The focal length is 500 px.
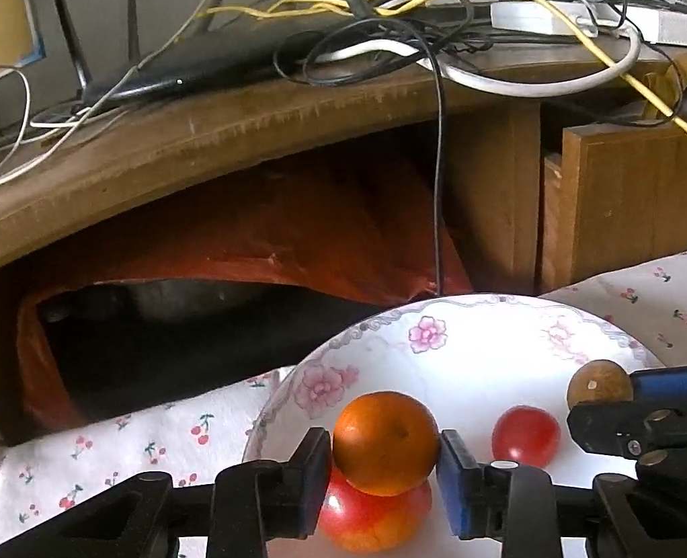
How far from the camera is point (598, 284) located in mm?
267

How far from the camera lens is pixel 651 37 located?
35.4 cm

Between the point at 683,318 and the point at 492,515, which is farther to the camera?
the point at 683,318

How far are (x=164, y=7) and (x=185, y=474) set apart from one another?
1.678 ft

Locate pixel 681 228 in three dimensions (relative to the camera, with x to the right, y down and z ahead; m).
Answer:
(0.212, -0.037, 0.266)

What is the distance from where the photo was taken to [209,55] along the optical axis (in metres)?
0.324

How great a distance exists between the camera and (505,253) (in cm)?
37.6

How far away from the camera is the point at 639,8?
353 mm

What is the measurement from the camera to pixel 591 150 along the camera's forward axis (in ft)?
0.774

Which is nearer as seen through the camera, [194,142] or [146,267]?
[194,142]

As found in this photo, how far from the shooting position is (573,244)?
263mm

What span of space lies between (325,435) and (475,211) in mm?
323

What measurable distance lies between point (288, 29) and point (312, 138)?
165 millimetres

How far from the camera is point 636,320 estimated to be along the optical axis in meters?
0.240

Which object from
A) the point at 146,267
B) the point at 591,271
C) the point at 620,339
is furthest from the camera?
the point at 146,267

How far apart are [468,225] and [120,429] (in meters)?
0.326

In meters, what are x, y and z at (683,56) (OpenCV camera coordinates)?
(0.217, -0.154, 0.251)

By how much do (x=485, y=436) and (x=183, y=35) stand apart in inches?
16.71

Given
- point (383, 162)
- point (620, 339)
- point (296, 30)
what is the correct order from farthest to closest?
point (383, 162) → point (296, 30) → point (620, 339)

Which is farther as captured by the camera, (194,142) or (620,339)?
(194,142)

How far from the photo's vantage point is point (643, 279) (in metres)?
0.261

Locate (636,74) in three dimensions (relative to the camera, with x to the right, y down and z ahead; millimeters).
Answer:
(172, -129, 248)

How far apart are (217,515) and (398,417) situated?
0.217ft
